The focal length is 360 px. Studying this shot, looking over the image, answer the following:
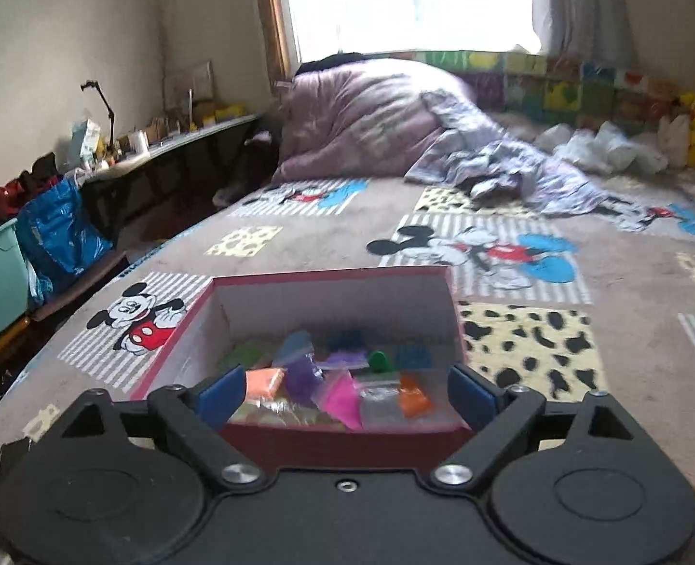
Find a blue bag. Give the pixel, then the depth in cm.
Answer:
[56, 235], 88.5 cm

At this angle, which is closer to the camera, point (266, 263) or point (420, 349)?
point (420, 349)

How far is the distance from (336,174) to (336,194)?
16.7 cm

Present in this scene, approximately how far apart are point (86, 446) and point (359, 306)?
1.152 ft

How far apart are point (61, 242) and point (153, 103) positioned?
1.208 m

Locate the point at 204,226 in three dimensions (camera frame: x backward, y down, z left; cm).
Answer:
(-89.3, -15.0, 37.9)

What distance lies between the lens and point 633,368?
1.031 ft

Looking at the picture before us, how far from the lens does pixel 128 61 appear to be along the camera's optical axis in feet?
4.654

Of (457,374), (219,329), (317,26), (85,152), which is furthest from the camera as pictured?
(317,26)

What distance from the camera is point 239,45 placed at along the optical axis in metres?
1.514

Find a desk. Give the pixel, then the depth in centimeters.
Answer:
(163,147), 116.0 centimeters

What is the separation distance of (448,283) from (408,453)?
0.579 feet

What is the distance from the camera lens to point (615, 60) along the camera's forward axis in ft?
3.150

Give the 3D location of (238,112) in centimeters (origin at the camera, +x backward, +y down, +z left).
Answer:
(-164.3, -87.3, 55.7)

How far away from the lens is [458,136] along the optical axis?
953 millimetres

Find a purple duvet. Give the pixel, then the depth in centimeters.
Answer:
[374,119], 103.0 centimeters

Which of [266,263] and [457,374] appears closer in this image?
[457,374]

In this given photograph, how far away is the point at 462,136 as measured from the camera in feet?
3.122

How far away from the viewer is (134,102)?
154.3cm

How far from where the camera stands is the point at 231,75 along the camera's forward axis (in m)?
1.615
